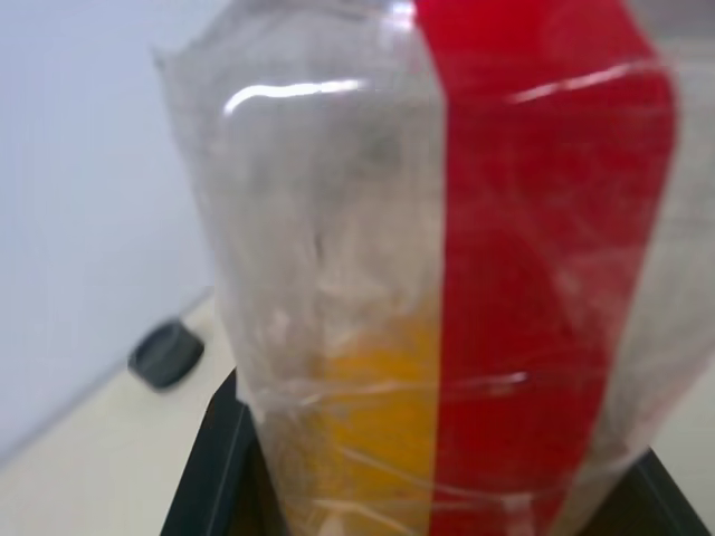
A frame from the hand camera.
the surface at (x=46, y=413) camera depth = 45.2cm
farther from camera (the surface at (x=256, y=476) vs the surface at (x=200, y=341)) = the surface at (x=200, y=341)
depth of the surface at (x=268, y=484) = 6.5cm
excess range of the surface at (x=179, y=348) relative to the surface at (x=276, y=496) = 33.0cm
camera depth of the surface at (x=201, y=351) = 41.4cm
